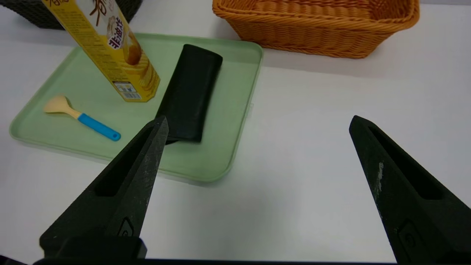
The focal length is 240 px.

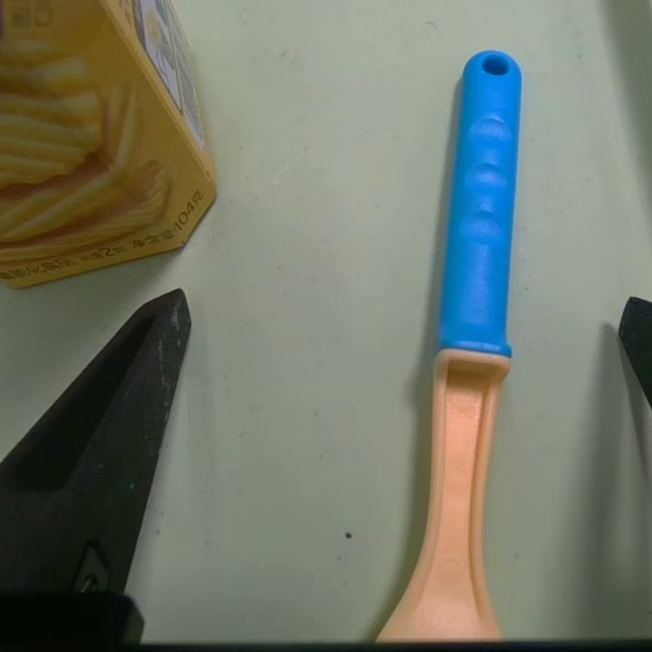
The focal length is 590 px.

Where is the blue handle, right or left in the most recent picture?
Right
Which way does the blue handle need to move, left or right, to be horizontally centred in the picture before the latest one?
Right
